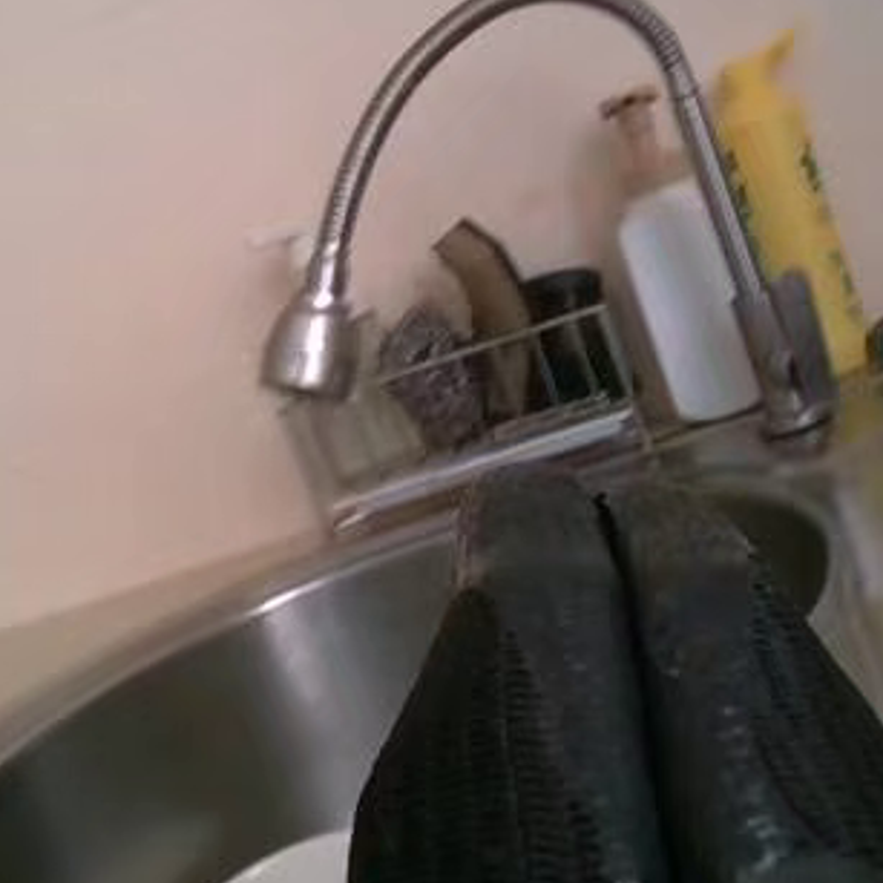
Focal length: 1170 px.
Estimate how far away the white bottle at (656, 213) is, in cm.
64.8
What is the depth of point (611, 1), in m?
0.557
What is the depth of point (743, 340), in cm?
60.0
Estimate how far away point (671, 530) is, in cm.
8.3
